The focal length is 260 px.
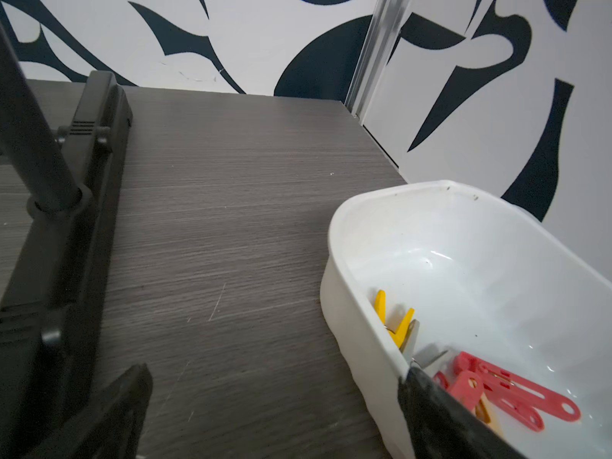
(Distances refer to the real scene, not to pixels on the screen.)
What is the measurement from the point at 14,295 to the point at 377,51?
493mm

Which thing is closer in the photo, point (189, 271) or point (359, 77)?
point (189, 271)

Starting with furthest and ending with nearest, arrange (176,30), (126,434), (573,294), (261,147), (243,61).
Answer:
(243,61), (176,30), (261,147), (573,294), (126,434)

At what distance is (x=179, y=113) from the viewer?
31.6 centimetres

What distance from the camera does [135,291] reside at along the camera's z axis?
159 millimetres

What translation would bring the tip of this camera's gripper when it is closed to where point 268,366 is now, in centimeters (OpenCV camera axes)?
(-1.5, 2.6, 5.8)

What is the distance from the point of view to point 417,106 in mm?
384

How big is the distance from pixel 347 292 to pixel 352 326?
0.72 inches

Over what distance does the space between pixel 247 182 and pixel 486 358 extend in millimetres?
238

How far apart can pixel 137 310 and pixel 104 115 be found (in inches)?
6.83

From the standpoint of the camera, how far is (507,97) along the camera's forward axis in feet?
0.94

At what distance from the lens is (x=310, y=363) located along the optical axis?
0.16 metres

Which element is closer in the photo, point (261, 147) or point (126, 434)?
point (126, 434)

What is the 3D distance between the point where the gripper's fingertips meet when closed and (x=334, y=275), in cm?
6.2

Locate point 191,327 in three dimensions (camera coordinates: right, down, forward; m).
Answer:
(-0.072, 0.057, 0.154)

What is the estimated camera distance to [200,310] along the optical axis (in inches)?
6.40

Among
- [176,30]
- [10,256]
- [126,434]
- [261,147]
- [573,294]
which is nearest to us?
[126,434]

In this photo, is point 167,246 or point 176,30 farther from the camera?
point 176,30

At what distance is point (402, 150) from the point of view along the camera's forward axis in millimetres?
414

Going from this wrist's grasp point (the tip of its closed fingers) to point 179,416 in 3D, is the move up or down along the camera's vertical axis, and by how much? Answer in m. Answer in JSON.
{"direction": "down", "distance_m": 0.038}

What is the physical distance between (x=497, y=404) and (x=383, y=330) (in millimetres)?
112

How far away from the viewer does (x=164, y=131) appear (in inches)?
11.15

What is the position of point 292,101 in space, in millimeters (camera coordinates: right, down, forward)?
(-25, -192, 414)

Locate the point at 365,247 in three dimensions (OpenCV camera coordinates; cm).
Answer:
(4.4, 1.3, 19.8)

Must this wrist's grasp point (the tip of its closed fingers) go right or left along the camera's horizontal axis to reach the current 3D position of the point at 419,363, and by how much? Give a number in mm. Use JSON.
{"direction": "right", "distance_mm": 83}

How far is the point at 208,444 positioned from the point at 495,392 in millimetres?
168

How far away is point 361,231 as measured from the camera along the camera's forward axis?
0.19m
